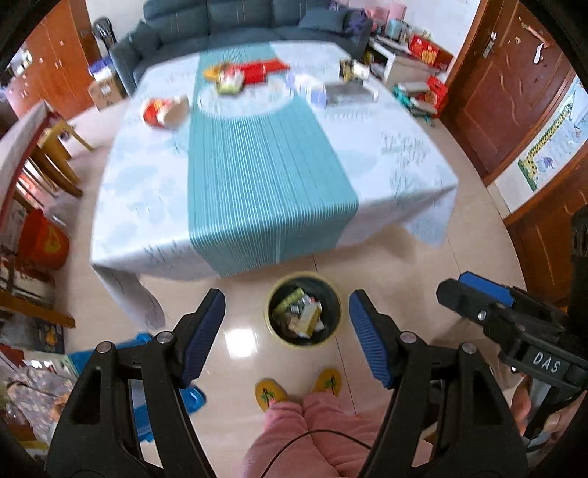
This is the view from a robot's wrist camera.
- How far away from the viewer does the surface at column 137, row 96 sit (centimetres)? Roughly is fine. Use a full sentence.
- The surface at column 137, row 96 has a depth from the camera of 43 cm.
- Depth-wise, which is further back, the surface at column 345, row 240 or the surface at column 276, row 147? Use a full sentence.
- Checking the surface at column 345, row 240 against the surface at column 276, row 147, the farther from the camera turns out to be the surface at column 345, row 240.
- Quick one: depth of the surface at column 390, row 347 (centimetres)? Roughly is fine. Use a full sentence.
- The surface at column 390, row 347 sits 8 cm from the camera.
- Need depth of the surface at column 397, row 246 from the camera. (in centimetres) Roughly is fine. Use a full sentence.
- The surface at column 397, row 246 is at a depth of 100 cm.
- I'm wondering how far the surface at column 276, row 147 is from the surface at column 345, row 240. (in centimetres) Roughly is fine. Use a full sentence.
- The surface at column 276, row 147 lies at a distance from the surface at column 345, row 240 of about 21 cm.
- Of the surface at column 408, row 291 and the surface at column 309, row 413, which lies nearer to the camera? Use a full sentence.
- When the surface at column 408, row 291 and the surface at column 309, row 413 are compared by distance to the camera, the closer is the surface at column 309, row 413.
